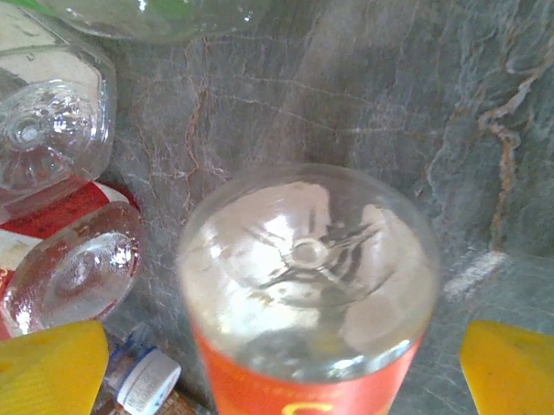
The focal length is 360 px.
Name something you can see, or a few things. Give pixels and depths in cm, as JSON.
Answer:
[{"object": "white cap", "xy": [149, 381], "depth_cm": 18.8}]

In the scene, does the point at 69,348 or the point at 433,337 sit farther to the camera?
the point at 433,337

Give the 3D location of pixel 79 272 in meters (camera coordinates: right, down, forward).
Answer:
(-0.082, 0.027, 0.150)

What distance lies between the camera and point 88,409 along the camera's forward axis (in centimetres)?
8.7

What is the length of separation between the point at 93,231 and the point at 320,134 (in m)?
0.101

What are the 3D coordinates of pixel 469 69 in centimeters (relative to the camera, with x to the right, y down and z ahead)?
(4.6, -3.3, 8.4)

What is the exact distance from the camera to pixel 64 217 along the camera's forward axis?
13.7 cm

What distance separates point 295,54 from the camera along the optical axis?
0.101 m

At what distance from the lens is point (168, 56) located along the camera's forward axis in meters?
0.120

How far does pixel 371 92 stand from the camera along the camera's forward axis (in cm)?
9.7

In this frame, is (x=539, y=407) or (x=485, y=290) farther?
(x=485, y=290)

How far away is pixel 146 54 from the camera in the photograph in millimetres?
124

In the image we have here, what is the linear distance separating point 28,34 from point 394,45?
0.109 m

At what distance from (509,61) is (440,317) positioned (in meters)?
0.084

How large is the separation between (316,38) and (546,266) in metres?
0.090

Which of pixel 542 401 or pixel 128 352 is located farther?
pixel 128 352

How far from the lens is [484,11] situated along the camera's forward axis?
7.7 centimetres

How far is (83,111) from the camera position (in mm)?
130
